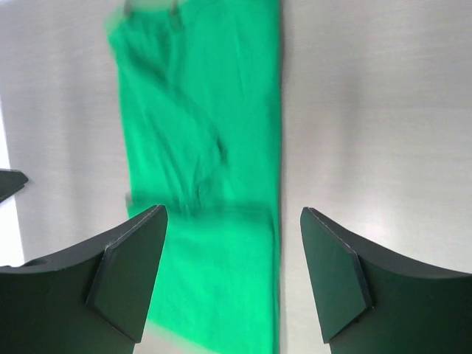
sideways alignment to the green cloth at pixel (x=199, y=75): left by 38 millimetres
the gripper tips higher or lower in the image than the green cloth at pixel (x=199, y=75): lower
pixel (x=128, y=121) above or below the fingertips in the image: above
